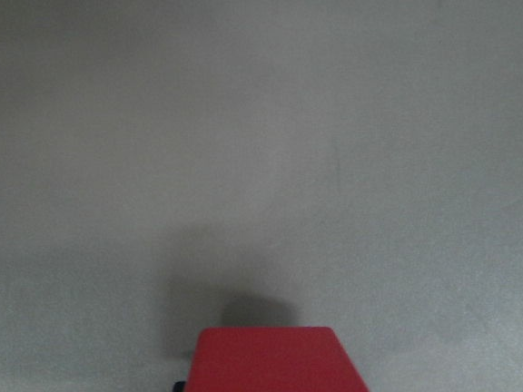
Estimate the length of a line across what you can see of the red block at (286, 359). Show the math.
Physical size ~ 4.7 cm
Endpoints: (193, 359), (350, 359)
Apparent size = 350 - 193 = 157 px
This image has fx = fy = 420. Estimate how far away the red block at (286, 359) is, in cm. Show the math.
Depth = focal length * physical size / apparent size = 420 * 4.7 / 157 = 12.6 cm
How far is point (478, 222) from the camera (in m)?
0.180
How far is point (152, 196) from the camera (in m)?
0.170
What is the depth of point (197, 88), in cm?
17.4
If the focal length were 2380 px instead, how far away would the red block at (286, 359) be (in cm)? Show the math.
Depth = focal length * physical size / apparent size = 2380 * 4.7 / 157 = 71.2 cm
